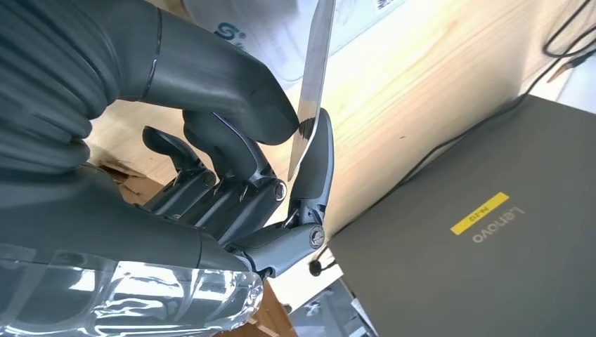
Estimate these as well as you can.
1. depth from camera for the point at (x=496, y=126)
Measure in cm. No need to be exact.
40 centimetres from the camera.
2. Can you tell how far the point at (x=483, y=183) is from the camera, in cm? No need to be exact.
Around 36 centimetres.
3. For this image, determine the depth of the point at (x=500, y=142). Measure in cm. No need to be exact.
Somewhere near 39 centimetres.
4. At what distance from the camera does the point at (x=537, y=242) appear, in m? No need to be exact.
0.30 metres.
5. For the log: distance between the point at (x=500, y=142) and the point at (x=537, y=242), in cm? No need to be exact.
Somewhere around 14 centimetres.
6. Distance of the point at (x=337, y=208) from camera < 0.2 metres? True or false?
False.
